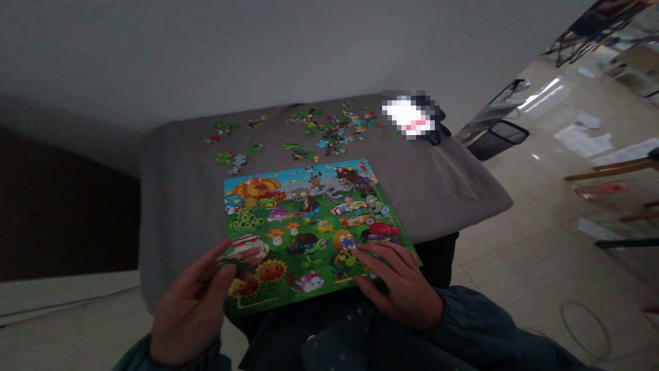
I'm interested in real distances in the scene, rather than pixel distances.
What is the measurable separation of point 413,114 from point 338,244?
0.47m

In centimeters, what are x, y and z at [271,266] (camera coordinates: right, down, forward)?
(-9.1, 17.1, 30.7)

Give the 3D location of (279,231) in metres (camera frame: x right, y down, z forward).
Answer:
(-0.086, 0.108, 0.337)

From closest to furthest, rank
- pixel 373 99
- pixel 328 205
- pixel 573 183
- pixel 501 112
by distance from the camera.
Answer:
pixel 328 205, pixel 373 99, pixel 501 112, pixel 573 183

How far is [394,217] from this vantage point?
1.127 feet

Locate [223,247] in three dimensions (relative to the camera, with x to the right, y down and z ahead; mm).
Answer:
(-115, 91, 218)

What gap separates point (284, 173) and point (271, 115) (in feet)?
0.73

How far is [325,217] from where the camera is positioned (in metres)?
0.35

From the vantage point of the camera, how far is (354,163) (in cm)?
41.9

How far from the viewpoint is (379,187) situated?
15.16 inches

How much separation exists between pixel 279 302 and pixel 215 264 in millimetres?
140

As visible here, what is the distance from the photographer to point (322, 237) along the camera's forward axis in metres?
0.33

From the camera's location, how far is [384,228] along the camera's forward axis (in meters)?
0.33

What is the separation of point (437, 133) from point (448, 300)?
0.46m

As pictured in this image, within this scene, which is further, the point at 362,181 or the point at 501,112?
the point at 501,112

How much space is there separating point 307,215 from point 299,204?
0.108 feet

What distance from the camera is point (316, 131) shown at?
1.544 feet

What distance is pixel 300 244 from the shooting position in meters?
0.33

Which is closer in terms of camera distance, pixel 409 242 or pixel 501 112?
pixel 409 242

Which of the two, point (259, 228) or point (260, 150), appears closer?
point (259, 228)

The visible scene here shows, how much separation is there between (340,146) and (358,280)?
1.156 feet

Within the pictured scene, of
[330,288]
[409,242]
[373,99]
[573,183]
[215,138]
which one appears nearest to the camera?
[330,288]

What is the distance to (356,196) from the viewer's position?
37.5cm
